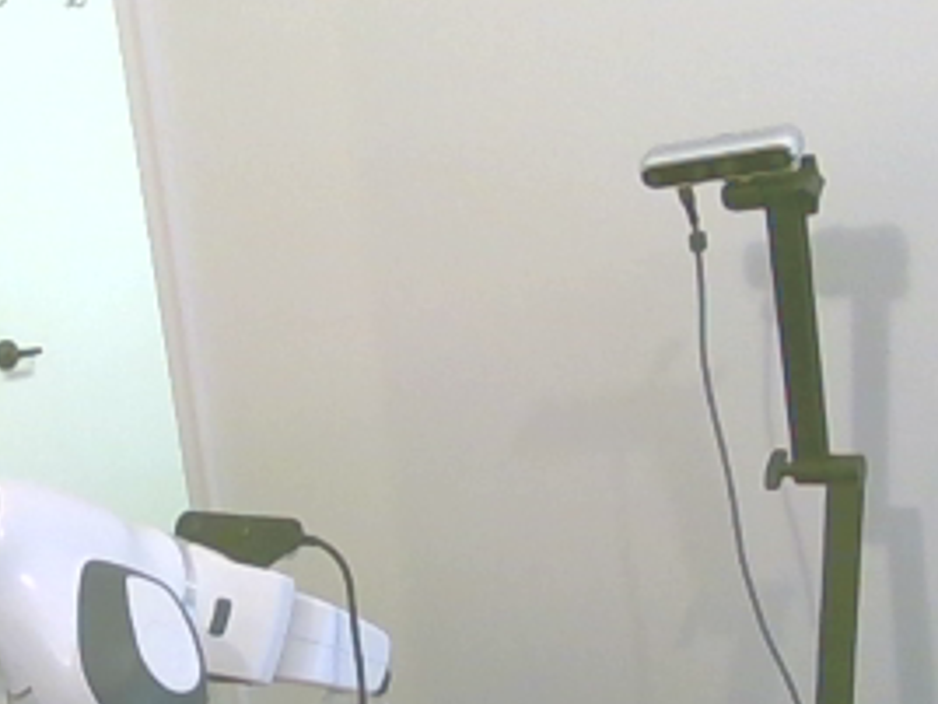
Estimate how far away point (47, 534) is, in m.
0.71
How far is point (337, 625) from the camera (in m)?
0.79
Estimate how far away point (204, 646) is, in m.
0.78
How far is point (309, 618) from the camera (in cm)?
78.2
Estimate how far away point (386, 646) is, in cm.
81.3
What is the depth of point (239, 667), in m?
0.77
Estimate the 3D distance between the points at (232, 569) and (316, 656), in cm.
6.8
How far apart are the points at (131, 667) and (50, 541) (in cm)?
7.9
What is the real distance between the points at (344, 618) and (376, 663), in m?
0.04
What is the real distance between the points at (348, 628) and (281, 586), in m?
0.05
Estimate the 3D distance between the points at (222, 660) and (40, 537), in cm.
13.1
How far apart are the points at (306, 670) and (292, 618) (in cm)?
3.2
